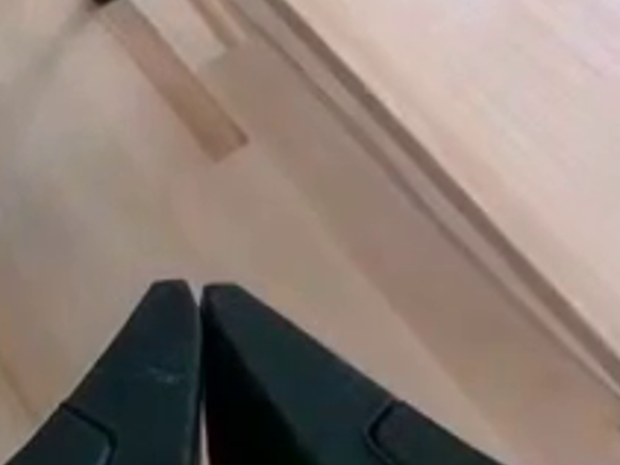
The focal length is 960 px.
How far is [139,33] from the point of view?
20.32 inches

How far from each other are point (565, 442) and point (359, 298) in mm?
106

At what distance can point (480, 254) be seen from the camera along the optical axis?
48.3 centimetres

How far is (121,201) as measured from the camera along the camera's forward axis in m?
0.471

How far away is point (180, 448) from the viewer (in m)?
0.068

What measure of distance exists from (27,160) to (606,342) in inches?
11.48

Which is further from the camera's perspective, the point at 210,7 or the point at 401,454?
the point at 210,7

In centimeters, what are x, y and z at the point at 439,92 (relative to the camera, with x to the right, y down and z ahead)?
(4.3, -4.9, 34.2)

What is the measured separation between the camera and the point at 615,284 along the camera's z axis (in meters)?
0.317

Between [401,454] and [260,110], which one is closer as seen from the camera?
[401,454]

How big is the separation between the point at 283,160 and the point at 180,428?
1.392 feet

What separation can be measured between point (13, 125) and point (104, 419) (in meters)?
0.439

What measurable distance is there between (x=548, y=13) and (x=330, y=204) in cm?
15.8

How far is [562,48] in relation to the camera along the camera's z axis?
356 millimetres

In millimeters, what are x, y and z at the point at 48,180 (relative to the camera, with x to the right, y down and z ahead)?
(-133, -26, 471)

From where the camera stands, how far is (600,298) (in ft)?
1.033

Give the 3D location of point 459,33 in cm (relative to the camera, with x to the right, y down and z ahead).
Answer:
(5.2, -7.1, 35.4)

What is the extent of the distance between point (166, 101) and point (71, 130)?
52mm

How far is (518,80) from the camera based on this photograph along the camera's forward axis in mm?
347

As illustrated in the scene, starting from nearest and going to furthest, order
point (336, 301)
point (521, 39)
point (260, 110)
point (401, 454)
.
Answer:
point (401, 454) < point (521, 39) < point (336, 301) < point (260, 110)

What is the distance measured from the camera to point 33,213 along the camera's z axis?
462 millimetres

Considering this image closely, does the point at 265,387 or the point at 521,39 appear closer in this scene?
the point at 265,387

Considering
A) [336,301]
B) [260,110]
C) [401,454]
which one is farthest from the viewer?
[260,110]
